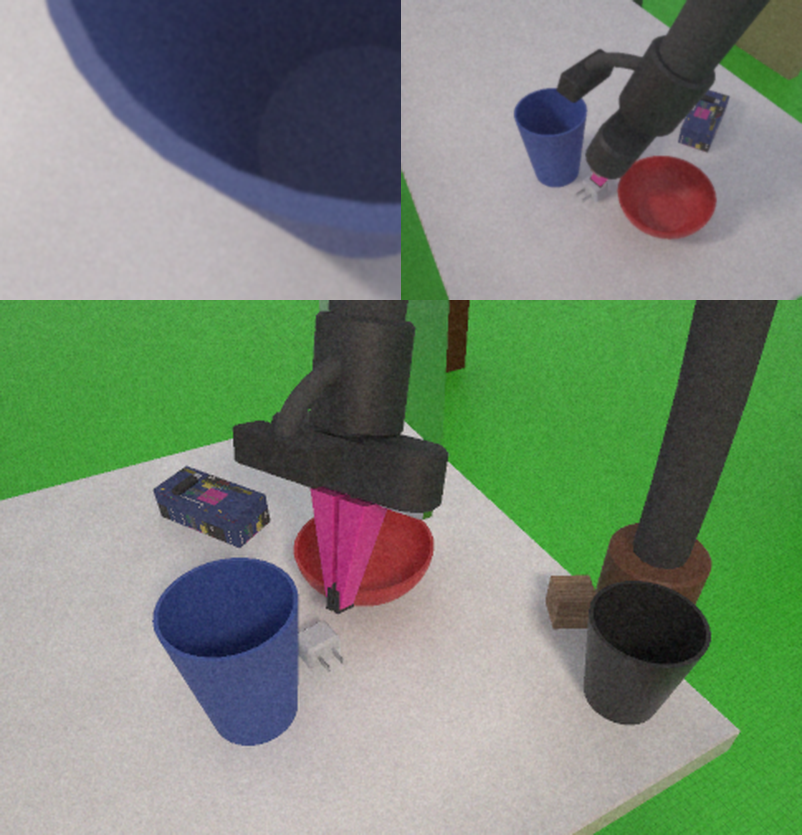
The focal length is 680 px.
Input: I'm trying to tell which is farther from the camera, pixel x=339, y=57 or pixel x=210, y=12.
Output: Pixel x=339, y=57
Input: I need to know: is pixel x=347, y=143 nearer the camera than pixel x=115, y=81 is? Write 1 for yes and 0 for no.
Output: 0
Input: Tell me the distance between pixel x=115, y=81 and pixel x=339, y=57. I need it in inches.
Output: 4.9 inches
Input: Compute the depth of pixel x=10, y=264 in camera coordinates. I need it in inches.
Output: 7.7 inches
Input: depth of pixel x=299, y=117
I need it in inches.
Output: 7.4 inches
